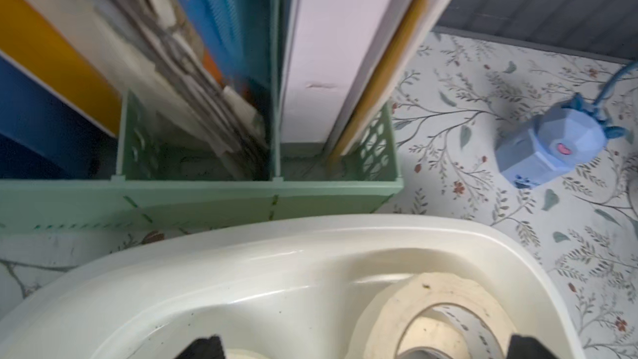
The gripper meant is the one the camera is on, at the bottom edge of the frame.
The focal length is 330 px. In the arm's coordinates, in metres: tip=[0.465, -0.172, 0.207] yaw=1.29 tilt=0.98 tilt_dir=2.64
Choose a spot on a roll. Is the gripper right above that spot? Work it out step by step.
Roll: at (428, 298)
Going straight down, the gripper lands at: (287, 352)
Gap right in the picture ≈ 0.079 m
Gap up in the picture ≈ 0.029 m
Picture right, in the arm's axes = (cos(yaw), sin(yaw)) = (cos(1.29), sin(1.29)) = (0.277, 0.961)
Picture up, in the arm's axes = (-sin(yaw), cos(yaw)) = (-0.961, 0.277)
Move = gap right · picture right + gap up · picture up = 0.079 · (0.277, 0.961) + 0.029 · (-0.961, 0.277) = (-0.006, 0.084) m
New position = tip + move = (0.465, -0.172) + (-0.006, 0.084) = (0.459, -0.088) m
Length of the move = √((-0.006)² + 0.084²) = 0.084 m
Lined up (within 0.02 m)? 0.084 ≥ 0.02, so no
